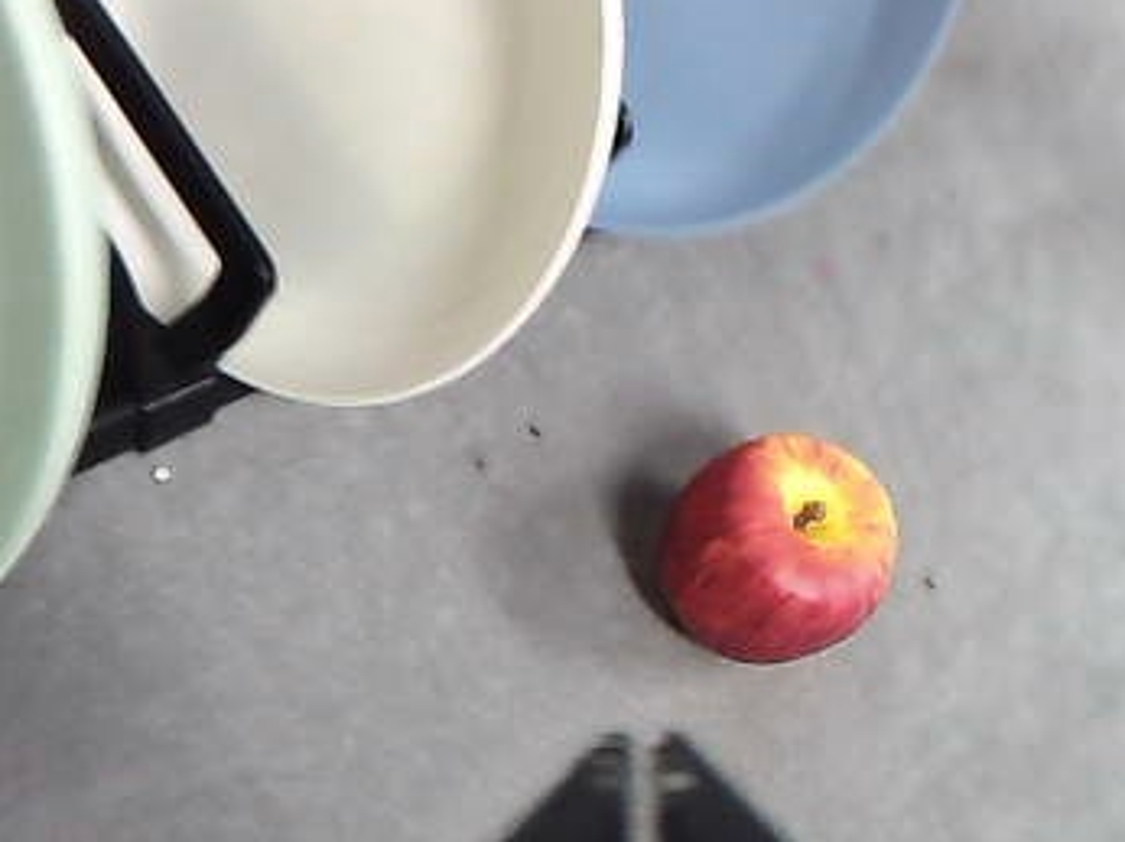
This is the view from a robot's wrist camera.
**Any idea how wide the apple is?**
The apple: about 7.6 centimetres.

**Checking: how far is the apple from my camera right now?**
It's 44.2 centimetres away.

